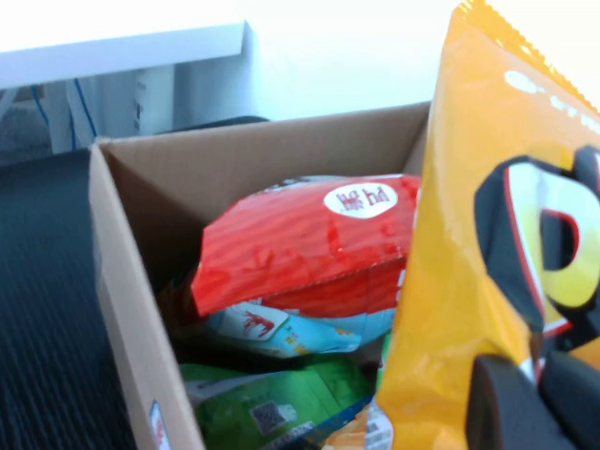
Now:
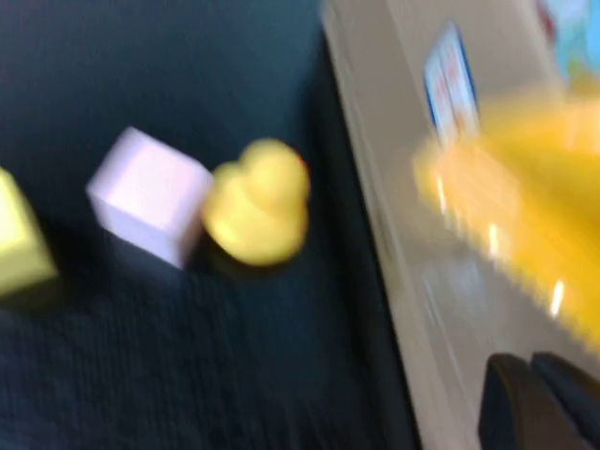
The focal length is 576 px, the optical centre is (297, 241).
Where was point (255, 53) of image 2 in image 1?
[43, 340]
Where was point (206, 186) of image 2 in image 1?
out of view
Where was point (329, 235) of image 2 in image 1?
out of view
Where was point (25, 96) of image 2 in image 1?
out of view
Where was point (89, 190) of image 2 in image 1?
out of view
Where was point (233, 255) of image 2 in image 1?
out of view
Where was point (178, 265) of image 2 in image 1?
out of view
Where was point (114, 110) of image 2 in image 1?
out of view
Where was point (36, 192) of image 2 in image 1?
out of view
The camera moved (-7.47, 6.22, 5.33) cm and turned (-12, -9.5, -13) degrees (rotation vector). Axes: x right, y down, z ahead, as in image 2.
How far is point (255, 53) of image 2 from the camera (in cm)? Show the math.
In image 1: (43, 340)
Lens distortion: small
Without the rotation = (43, 340) rotated by (12, 9.5, 13) degrees = (149, 172)
Parallax in y = 172 - 53 = 119 px
Pixels from centre = 172 - 241 = -69 px
Depth = (focal length * move down - pixels from centre * move ahead) / parallax = (576 * 6.22 - (-69) * 5.33) / 119 = (3582.72 - (-367.77)) / 119 = 3950.49 / 119 = 33.2 cm
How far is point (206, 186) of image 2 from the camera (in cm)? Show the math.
In image 1: out of view, so can't triangulate
Estimated depth ~ 28.1 cm
